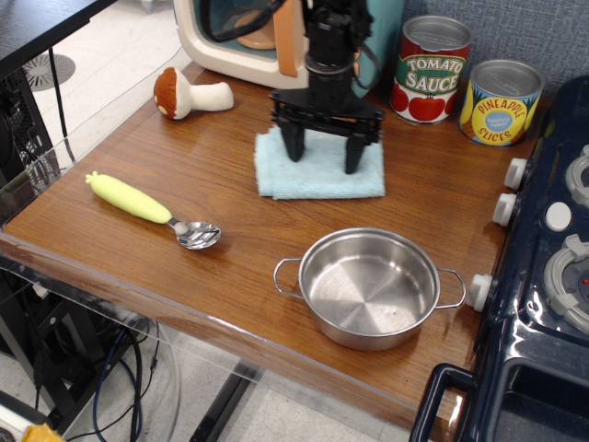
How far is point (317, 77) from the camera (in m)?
0.461
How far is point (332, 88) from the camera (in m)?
0.463
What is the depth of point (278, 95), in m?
0.497
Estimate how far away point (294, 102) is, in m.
0.490
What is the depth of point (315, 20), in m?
0.429
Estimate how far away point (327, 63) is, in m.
0.448
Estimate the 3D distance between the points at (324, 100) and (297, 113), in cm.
4.1
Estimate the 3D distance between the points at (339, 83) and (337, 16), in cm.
5.2
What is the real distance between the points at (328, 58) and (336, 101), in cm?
4.0
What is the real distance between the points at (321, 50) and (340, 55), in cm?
1.6
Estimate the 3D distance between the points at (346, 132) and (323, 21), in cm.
10.5
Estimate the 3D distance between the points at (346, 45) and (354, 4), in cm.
4.2
